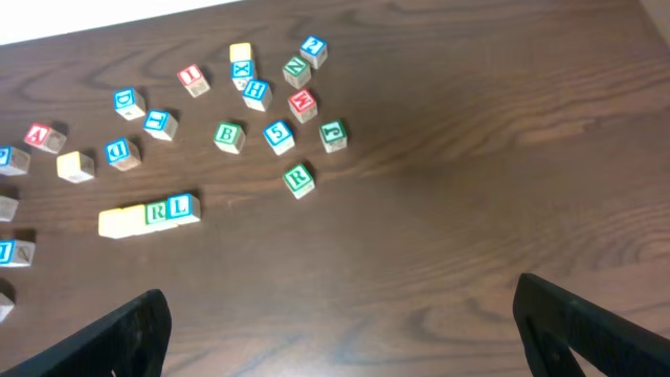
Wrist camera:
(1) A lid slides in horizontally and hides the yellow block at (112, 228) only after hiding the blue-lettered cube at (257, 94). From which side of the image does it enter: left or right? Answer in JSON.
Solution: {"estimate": "right"}
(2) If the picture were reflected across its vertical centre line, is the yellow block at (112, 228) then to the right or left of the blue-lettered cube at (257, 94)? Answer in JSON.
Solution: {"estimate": "right"}
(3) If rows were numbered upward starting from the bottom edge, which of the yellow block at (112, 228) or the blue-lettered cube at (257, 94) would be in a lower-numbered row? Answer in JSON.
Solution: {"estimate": "the yellow block"}
